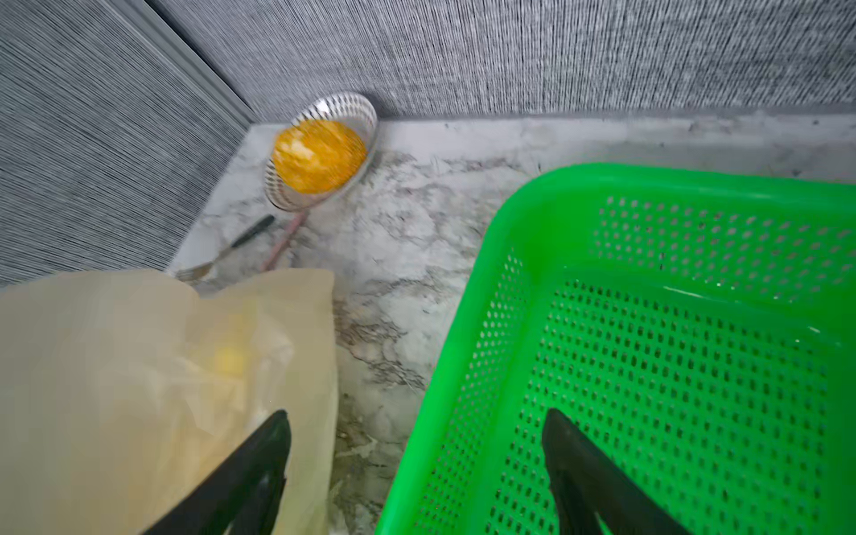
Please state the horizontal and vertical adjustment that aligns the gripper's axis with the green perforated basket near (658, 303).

Right: 19.5 cm / down: 5.1 cm.

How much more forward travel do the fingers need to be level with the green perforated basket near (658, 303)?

About 14.2 cm.

